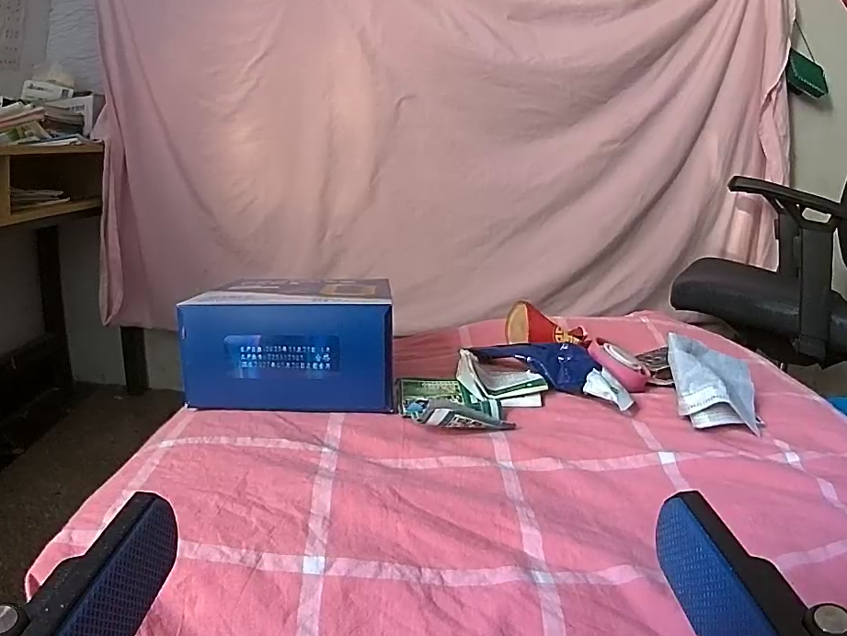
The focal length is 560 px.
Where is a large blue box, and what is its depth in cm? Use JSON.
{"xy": [258, 342], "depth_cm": 35.2}
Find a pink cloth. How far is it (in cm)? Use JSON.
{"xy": [391, 605], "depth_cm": 21.6}
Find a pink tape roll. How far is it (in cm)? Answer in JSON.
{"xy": [616, 359], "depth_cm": 42.0}
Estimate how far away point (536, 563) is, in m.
0.239
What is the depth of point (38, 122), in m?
0.983
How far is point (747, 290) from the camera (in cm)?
88.9
